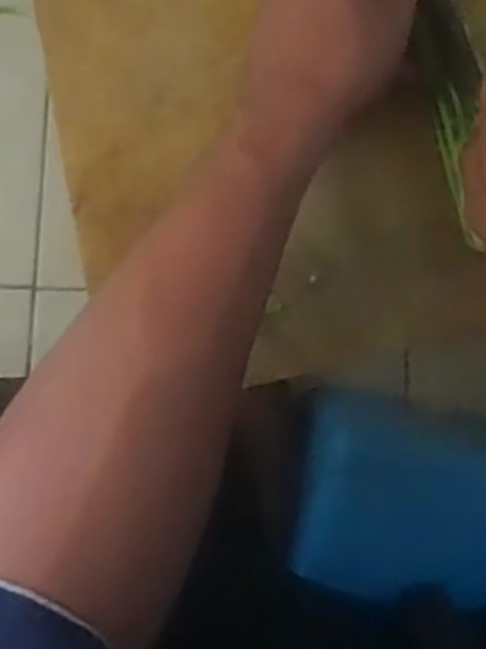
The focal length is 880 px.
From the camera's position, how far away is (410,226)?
47.2 cm

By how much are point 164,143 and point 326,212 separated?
0.310 ft

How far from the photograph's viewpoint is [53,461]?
0.306 m

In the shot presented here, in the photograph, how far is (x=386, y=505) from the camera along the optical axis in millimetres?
582

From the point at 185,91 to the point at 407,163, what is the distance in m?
0.126

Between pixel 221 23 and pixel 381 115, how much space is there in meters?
0.101

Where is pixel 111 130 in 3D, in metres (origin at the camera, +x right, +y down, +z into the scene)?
(-0.071, -0.105, 0.473)

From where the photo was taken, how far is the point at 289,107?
367 millimetres

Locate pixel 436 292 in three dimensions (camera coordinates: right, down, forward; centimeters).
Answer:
(10.6, -1.8, 48.0)

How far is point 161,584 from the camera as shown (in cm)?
32.7

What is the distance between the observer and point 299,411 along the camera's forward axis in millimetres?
720

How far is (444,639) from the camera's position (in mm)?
442

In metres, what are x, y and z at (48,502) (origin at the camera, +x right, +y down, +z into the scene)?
(-0.060, 0.054, 0.297)

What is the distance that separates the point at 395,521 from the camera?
1.878 feet

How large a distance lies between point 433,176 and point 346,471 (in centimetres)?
22.8

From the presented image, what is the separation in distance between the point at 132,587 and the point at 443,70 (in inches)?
11.51

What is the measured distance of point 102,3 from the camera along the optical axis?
0.473m

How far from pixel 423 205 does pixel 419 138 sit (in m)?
0.037
